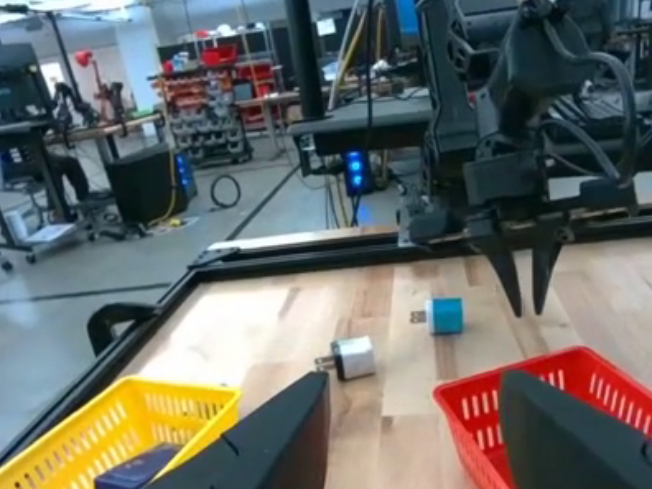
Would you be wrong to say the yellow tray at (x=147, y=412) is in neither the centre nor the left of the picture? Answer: yes
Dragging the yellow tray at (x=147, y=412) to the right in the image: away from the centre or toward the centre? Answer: toward the centre
